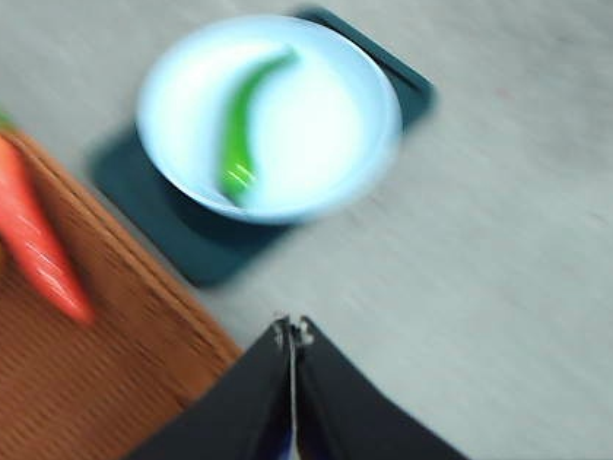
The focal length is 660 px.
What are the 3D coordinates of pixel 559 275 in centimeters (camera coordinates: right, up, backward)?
(18.2, -3.2, -48.5)

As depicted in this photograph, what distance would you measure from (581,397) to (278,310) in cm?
20.7

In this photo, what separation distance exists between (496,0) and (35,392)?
0.52m

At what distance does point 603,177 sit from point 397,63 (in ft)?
0.64

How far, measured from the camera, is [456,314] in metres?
0.47

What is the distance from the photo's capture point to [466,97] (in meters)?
0.57

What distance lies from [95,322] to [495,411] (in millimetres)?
271

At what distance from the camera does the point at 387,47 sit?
1.967 ft

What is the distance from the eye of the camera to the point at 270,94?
1.861 ft

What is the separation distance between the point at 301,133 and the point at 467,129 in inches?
5.45

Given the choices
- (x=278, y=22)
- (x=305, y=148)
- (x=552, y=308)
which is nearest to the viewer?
(x=552, y=308)

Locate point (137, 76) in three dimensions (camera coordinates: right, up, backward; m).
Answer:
(-0.150, 0.137, -0.584)

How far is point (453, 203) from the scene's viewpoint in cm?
51.5

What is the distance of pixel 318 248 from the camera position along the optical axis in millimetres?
495

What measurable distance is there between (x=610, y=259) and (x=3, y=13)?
573 millimetres

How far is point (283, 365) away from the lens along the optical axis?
0.11 m

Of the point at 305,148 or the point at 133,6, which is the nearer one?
the point at 305,148

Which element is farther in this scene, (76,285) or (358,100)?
(358,100)

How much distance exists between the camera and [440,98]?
1.864 ft

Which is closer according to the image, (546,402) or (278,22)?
(546,402)

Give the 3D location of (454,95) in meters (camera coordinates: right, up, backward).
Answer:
(0.127, 0.116, -0.570)

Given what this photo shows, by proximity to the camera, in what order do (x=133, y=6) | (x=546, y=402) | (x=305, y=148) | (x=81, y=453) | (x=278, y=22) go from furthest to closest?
(x=133, y=6) > (x=278, y=22) > (x=305, y=148) > (x=546, y=402) > (x=81, y=453)

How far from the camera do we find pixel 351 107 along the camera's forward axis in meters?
0.56
